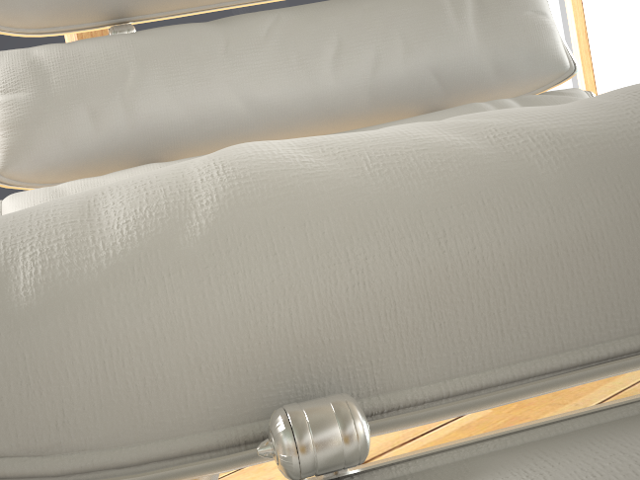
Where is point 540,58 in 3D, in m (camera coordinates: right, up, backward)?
(0.21, 0.17, -0.84)

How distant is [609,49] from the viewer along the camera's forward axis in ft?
10.4

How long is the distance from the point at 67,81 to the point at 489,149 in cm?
53

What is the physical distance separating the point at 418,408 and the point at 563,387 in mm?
46

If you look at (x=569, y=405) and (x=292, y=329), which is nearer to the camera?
(x=292, y=329)

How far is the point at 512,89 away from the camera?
2.81 ft

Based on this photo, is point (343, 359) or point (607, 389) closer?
point (343, 359)

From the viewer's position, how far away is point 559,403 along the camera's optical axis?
115cm

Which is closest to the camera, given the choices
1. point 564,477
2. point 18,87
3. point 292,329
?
point 564,477

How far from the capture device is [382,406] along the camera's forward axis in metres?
0.26

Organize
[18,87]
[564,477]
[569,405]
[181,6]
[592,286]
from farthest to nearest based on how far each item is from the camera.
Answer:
[569,405] > [181,6] > [18,87] > [592,286] > [564,477]

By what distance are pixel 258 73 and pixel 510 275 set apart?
0.53m

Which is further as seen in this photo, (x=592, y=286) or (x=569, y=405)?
(x=569, y=405)

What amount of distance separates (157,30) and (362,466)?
0.60 m

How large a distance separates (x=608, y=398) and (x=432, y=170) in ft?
3.08

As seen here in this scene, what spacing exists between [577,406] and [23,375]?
3.24ft

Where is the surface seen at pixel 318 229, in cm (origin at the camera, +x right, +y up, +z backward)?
(0, 0, -27)

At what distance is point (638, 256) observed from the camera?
28 centimetres

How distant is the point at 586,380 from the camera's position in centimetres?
28

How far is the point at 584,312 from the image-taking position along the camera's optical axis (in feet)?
0.92

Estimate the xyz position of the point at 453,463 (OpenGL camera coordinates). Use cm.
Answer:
(4, -6, -25)

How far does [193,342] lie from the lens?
0.83 feet

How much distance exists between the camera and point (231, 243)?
26 cm
